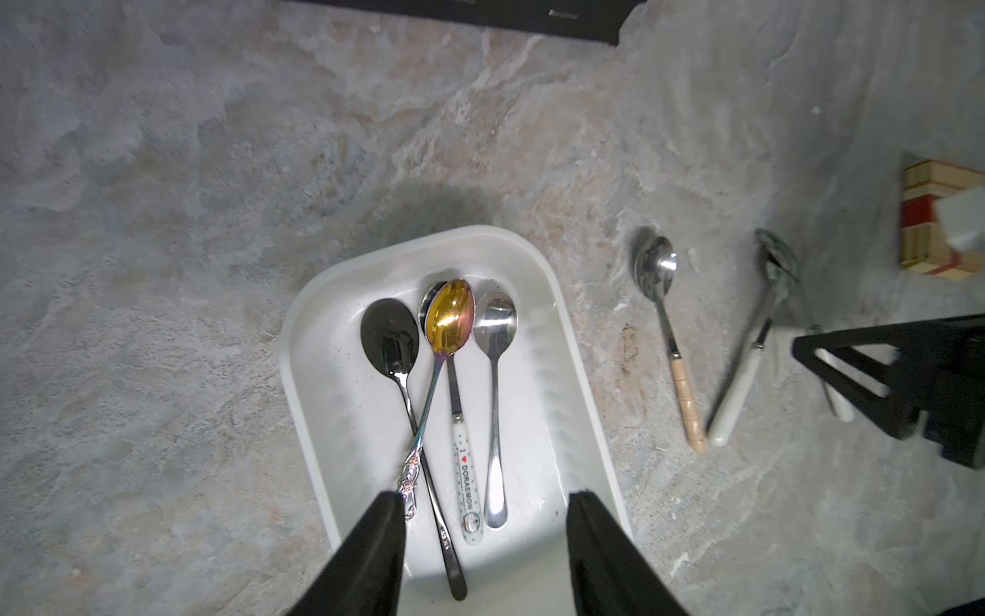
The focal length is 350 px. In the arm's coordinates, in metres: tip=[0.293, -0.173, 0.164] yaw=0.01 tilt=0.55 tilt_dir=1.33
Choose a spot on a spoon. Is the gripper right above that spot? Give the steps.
Spoon: pixel (497, 311)
Going straight down, the gripper lands at: (454, 400)
Offset right in the picture ≈ 0.031 m
Offset up in the picture ≈ 0.061 m
Picture right, in the arm's axes = (cos(yaw), sin(yaw)) = (cos(0.01), sin(0.01)) = (1.000, 0.010)
Picture up, in the arm's axes = (-sin(yaw), cos(yaw)) = (-0.010, 1.000)
Move = offset right × picture right + offset up × picture up = 0.031 × (1.000, 0.010) + 0.061 × (-0.010, 1.000) = (0.030, 0.061) m
Target = tip + move = (0.293, -0.173) + (0.030, 0.061) = (0.323, -0.112) m
Length of the move = √(0.030² + 0.061²) = 0.068 m
Lined up (within 0.02 m)? 0.068 ≥ 0.02, so no
